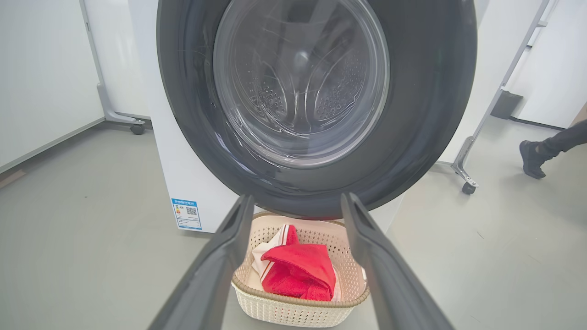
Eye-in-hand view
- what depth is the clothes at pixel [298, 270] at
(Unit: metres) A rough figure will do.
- That's 0.45 metres.
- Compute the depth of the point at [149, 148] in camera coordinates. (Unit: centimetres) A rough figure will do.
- The point at [149, 148] sits about 93 centimetres away.
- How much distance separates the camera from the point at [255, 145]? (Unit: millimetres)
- Roughly 472 millimetres from the viewpoint.
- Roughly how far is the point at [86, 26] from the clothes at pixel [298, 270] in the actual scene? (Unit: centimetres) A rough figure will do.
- ~127 centimetres
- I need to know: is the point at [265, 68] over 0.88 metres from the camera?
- No.
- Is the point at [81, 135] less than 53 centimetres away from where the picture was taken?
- No.
